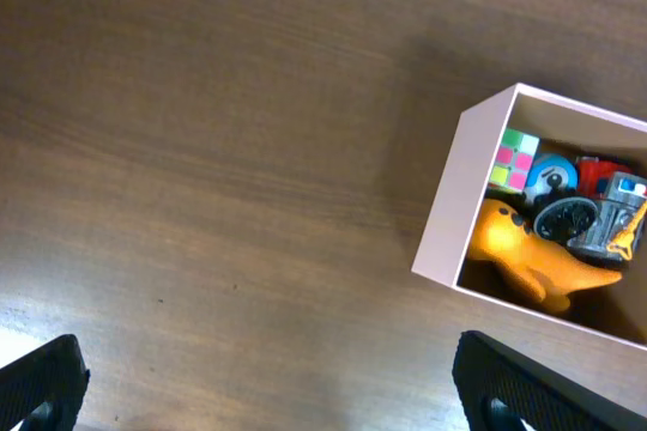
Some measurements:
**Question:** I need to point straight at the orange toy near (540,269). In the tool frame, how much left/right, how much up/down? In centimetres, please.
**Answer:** 25.3 cm right and 13.4 cm down.

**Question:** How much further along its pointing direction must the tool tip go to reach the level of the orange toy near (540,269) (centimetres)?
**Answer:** About 23.7 cm.

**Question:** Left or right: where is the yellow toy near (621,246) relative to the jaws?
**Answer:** Right.

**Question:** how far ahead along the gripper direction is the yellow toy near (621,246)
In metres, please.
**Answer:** About 0.236 m.

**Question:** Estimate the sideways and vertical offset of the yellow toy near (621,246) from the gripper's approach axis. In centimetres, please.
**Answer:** 31.8 cm right and 10.8 cm down.

